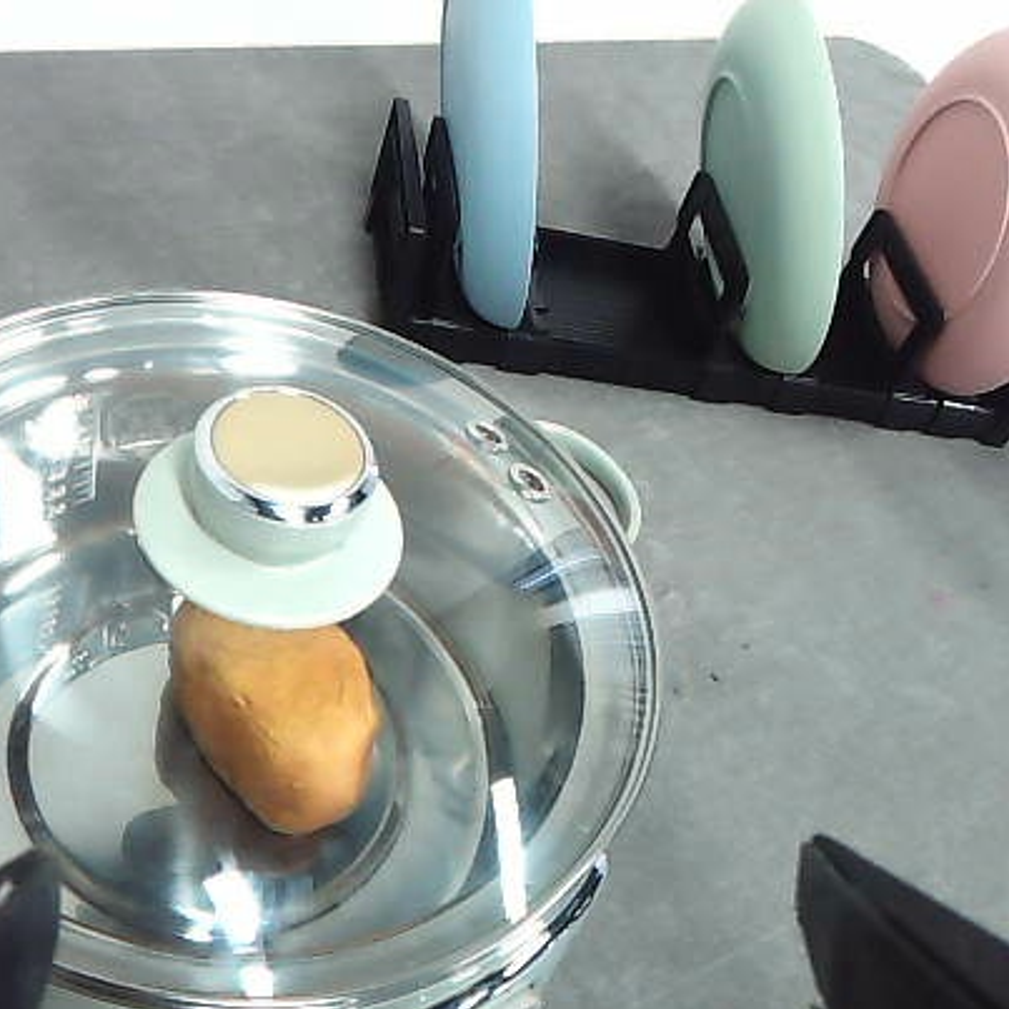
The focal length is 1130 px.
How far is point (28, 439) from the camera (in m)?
0.367
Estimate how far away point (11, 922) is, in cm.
11.0
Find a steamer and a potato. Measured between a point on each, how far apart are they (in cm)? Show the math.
Steamer: at (113, 1002), depth ≈ 24.9 cm
Potato: at (276, 712), depth ≈ 34.6 cm
Gap in the image plane ≈ 5.8 cm
Depth gap = 34.6 - 24.9 = 9.7 cm
Distance = √(gap in the image plane² + depth gap²) = √(5.8² + 9.7²) = 11.3 cm
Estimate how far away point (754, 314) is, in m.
0.632
